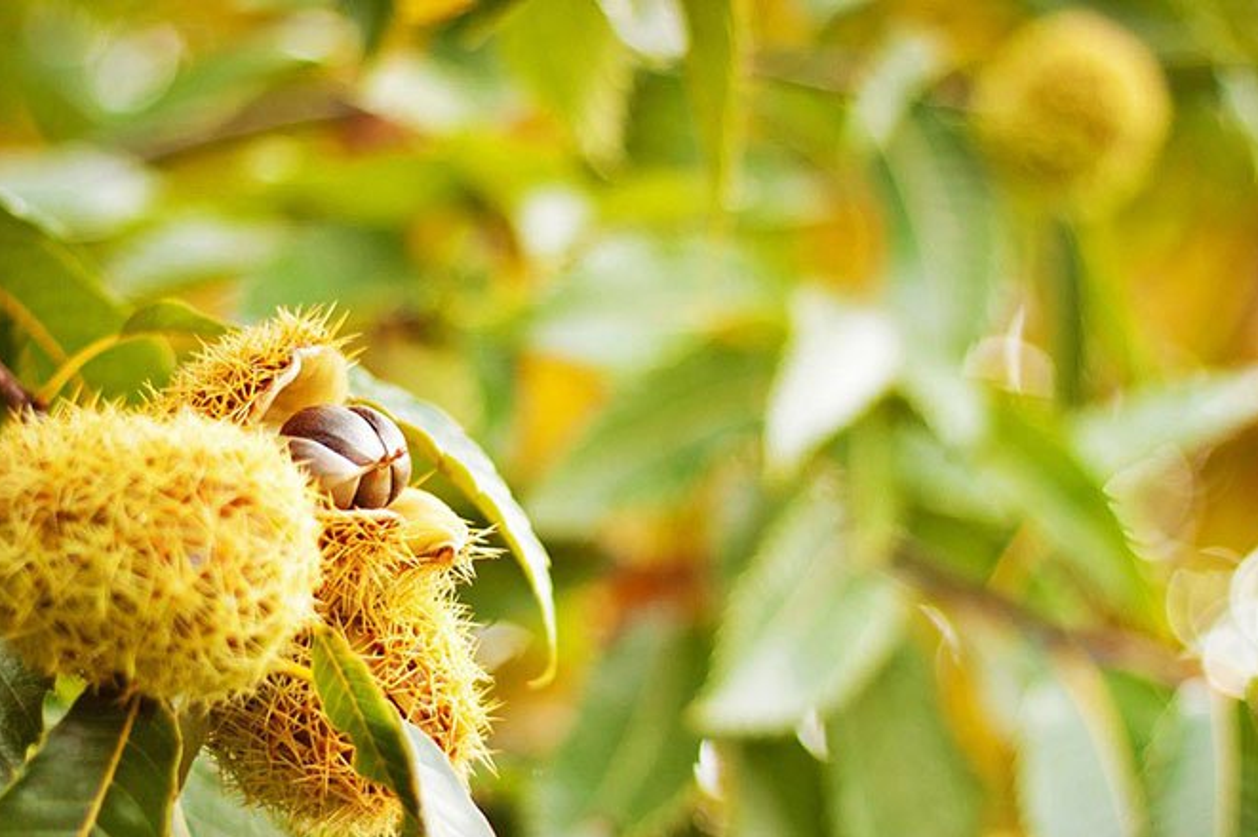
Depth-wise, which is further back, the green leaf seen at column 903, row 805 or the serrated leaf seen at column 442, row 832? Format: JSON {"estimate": "green leaf"}
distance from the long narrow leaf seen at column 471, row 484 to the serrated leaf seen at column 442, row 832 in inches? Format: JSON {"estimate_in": 2.5}
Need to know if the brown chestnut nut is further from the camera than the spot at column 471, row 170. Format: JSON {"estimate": false}
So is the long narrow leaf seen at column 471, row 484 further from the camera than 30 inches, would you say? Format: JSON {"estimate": false}
